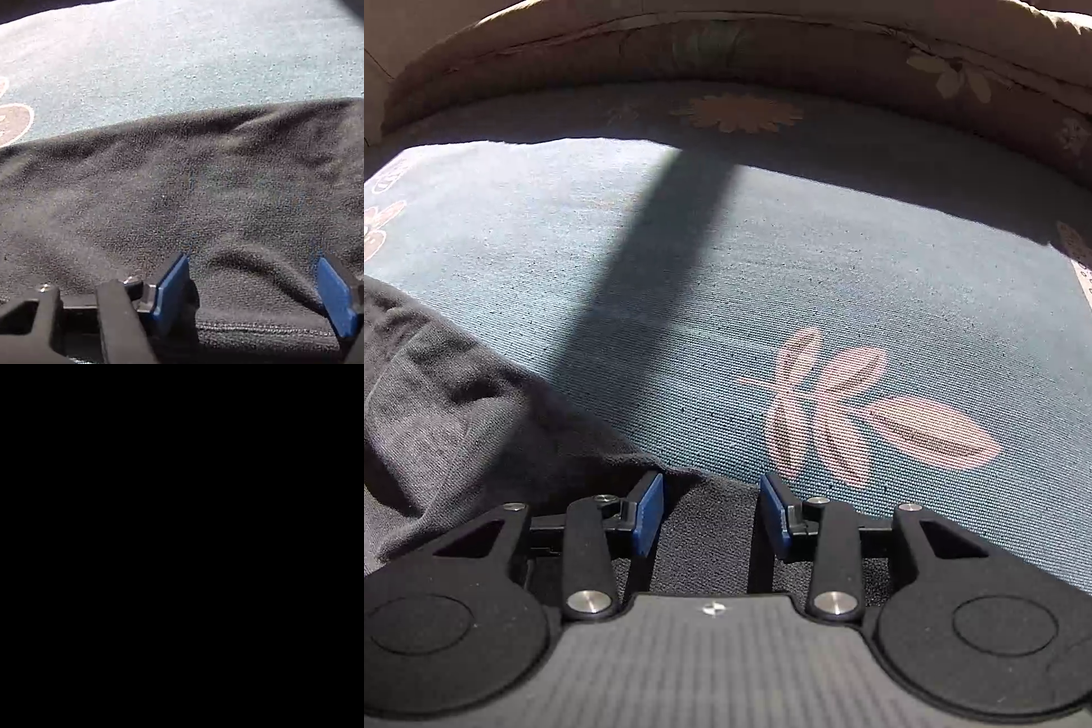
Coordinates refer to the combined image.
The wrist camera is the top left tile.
- Please determine how far apart point x=202, y=228 and point x=12, y=241 are. Use centimetres.
- 10.8 cm
- Point x=326, y=128 and point x=103, y=227: distance? Use centimetres.
- 13.5 cm
- Tell me how far into the scene point x=239, y=48 sits, measured from the camera. Use centimetres.
- 28.9 cm
- Looking at this photo, what's the depth of point x=202, y=228? Use centimetres.
- 18.4 cm
